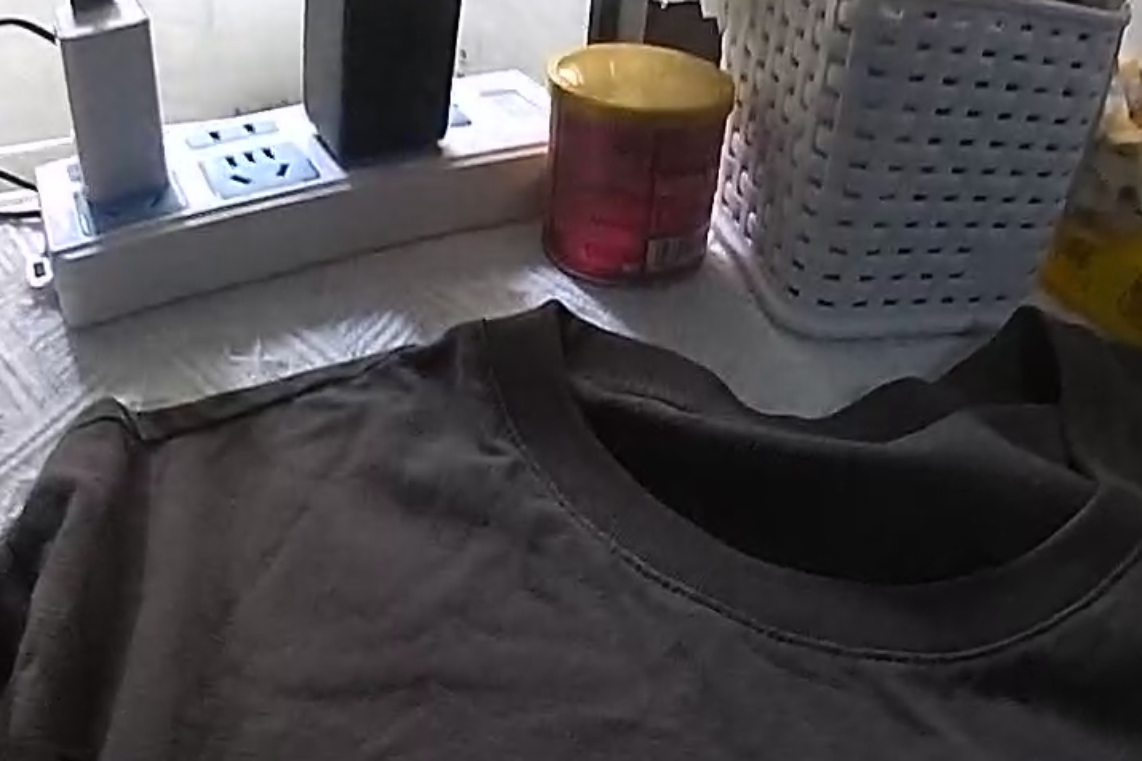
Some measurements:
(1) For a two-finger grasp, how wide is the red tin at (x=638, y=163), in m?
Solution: 0.050 m
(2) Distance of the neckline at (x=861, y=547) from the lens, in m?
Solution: 0.208 m
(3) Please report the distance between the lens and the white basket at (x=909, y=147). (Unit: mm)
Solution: 237 mm
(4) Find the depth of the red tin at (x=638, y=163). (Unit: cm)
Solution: 26.6 cm
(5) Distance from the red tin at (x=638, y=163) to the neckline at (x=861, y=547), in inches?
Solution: 5.0 in
